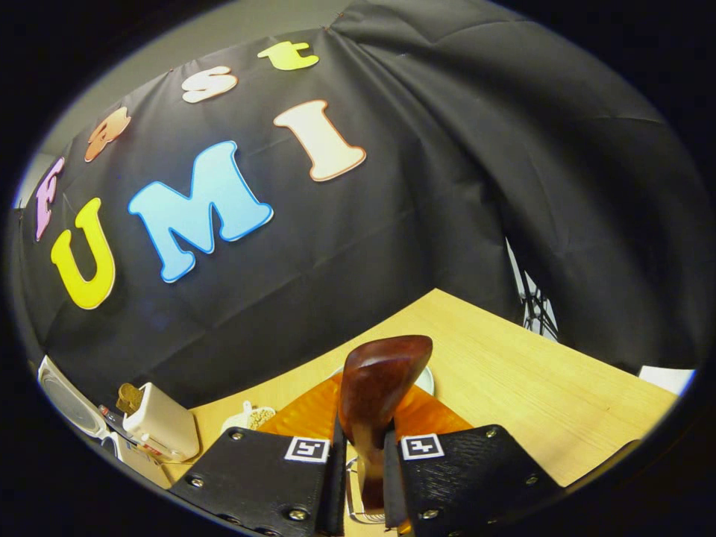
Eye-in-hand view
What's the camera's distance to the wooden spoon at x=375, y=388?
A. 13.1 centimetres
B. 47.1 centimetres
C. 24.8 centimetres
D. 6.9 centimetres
D. 6.9 centimetres
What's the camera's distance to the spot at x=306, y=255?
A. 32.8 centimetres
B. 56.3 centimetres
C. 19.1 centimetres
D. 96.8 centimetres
B. 56.3 centimetres
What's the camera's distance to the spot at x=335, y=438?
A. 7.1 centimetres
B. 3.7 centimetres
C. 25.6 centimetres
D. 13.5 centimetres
A. 7.1 centimetres
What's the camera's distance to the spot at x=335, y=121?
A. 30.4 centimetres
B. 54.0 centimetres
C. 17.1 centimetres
B. 54.0 centimetres
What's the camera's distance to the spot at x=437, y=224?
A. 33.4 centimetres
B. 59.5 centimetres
B. 59.5 centimetres
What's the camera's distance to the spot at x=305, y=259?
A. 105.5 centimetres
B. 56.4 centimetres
B. 56.4 centimetres
